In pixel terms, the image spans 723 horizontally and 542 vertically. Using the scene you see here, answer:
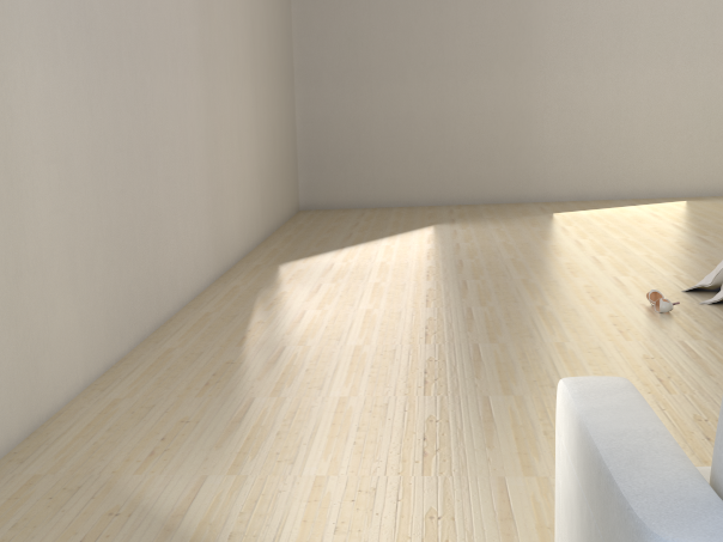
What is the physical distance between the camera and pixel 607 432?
67.4 inches

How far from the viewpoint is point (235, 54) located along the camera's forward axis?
7.99 meters

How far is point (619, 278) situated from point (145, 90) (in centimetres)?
307

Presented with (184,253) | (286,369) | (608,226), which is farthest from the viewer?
(608,226)

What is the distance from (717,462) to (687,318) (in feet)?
13.1

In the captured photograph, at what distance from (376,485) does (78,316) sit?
1.71 meters

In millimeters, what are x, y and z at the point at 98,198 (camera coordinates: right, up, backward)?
(-1145, 320, -4575)

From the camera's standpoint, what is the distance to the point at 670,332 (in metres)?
5.06

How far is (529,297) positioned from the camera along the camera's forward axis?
6.06 m

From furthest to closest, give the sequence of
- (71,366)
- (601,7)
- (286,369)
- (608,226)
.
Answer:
(601,7), (608,226), (286,369), (71,366)

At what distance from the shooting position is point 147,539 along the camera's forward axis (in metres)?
2.74

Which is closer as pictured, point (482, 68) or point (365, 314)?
point (365, 314)

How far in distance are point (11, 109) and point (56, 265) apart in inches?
26.3

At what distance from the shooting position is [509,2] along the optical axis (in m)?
11.3

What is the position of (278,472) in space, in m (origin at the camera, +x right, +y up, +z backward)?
(-0.26, -0.62, -3.25)

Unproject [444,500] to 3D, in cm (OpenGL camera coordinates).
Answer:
(23, -65, -298)

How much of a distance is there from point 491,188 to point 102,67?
7.32m

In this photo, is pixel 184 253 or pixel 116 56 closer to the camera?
pixel 116 56

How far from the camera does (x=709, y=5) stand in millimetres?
11149

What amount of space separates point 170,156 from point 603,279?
106 inches

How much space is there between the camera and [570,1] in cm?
1122

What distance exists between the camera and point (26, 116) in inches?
148

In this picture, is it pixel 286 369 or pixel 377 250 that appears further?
pixel 377 250
